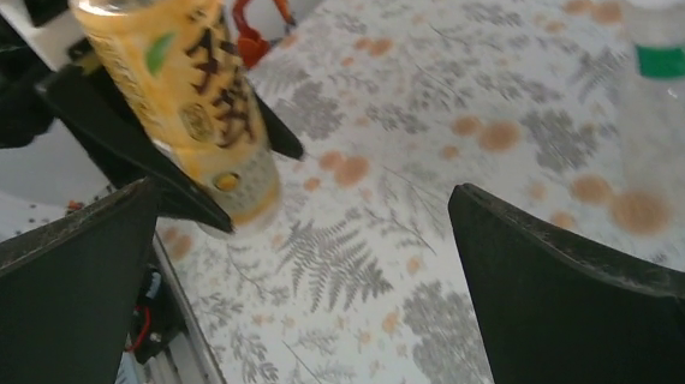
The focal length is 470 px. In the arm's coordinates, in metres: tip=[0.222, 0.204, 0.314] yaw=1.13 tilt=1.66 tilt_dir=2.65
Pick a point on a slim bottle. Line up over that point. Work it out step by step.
Slim bottle: pixel (657, 85)
Spot straight below the gripper: below the image
Error right in the image ≈ 0.155 m
Error up in the image ≈ 0.128 m
Image right, in the arm's axes = (cos(yaw), sin(yaw)) = (cos(1.13), sin(1.13)) = (0.427, 0.904)
Image up, in the arm's axes = (-sin(yaw), cos(yaw)) = (-0.904, 0.427)
Move = error right · image right + error up · image up = 0.155 · (0.427, 0.904) + 0.128 · (-0.904, 0.427) = (-0.050, 0.195) m
Goal = tip + move = (0.222, 0.204) + (-0.050, 0.195) = (0.172, 0.399) m
Length of the move = √((-0.050)² + 0.195²) = 0.201 m
Lined up to begin with (within 0.02 m)? 0.201 ≥ 0.02, so no
